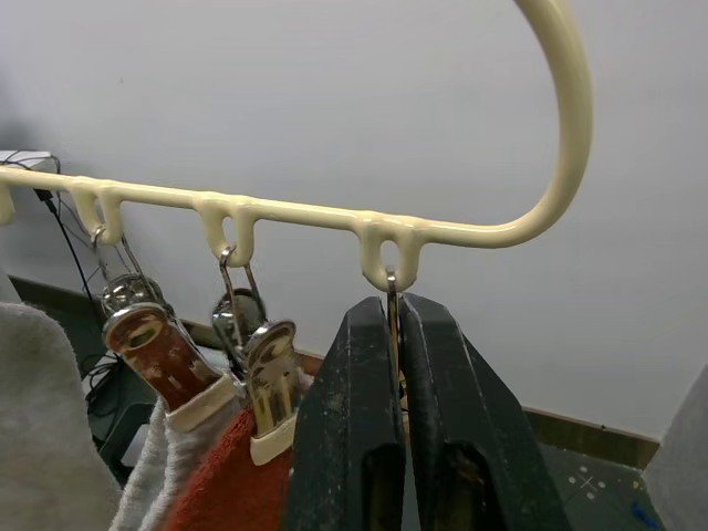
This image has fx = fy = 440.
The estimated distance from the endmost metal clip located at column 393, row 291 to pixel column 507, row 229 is 3.0 cm.
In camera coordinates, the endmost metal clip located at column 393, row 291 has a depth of 10.3 cm.
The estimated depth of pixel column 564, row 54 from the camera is 7.1 cm.
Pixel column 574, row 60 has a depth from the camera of 7.1 cm.
